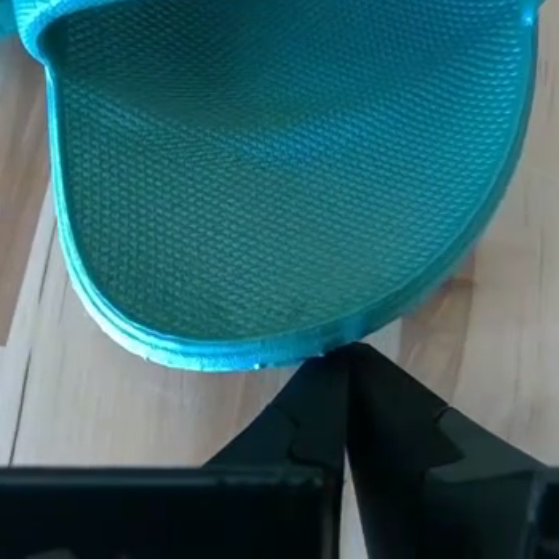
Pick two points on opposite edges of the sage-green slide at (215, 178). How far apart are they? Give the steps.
Actual size ~ 9.8 cm
Endpoints: (53, 178), (510, 178)
Apparent size = 510 - 53 = 457 px
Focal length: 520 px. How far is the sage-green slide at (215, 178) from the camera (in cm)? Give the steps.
Distance = focal length * actual size / apparent size = 520 * 9.8 / 457 = 11.2 cm
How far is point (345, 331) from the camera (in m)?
0.102
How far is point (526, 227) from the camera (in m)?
0.126
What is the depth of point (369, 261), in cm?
10.6
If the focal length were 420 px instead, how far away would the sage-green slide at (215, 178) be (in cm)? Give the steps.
Distance = focal length * actual size / apparent size = 420 * 9.8 / 457 = 9.0 cm
